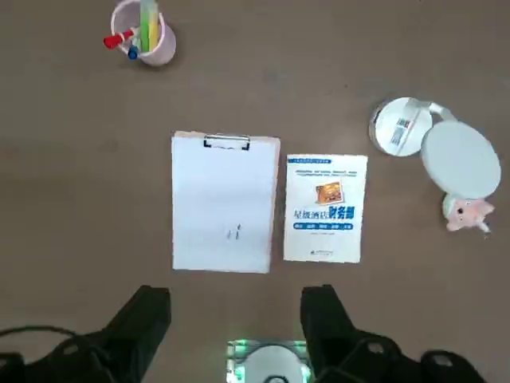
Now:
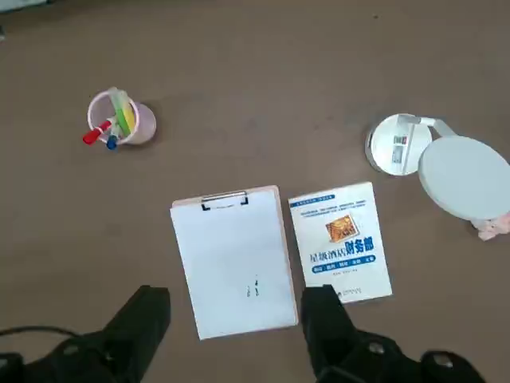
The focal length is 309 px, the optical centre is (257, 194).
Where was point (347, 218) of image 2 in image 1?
[337, 184]
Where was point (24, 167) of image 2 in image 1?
[26, 59]
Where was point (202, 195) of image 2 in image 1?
[206, 132]
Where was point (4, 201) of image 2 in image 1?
out of view
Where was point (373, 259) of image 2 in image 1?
[350, 227]
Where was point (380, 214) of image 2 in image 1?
[367, 188]
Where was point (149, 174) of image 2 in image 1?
[157, 98]
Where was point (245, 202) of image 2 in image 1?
[246, 147]
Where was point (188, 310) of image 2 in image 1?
[168, 240]
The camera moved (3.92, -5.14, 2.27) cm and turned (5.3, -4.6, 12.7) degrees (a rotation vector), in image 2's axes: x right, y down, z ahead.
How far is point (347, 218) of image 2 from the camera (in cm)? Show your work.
In image 1: (337, 184)
Lens distortion: small
With the camera's turn undone = (337, 184) rotated by (-5.3, 4.6, -12.7) degrees = (363, 192)
Disparity in y = 192 - 218 = -26 px
Pixels from centre = 192 - 194 = -2 px
Depth = (focal length * move down - pixels from centre * move ahead) / disparity = (309 * (-5.14) - (-2) * 2.27) / (-26) = (-1588.26 - (-4.54)) / (-26) = -1583.72 / (-26) = 60.9 cm
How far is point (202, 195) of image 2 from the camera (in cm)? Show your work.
In image 1: (206, 132)
Lens distortion: small
With the camera's turn undone = (206, 132) rotated by (-5.3, 4.6, -12.7) degrees = (223, 171)
Disparity in y = 171 - 195 = -24 px
Pixels from centre = 171 - 194 = -23 px
Depth = (focal length * move down - pixels from centre * move ahead) / disparity = (309 * (-5.14) - (-23) * 2.27) / (-24) = (-1588.26 - (-52.21)) / (-24) = -1536.05 / (-24) = 64.0 cm
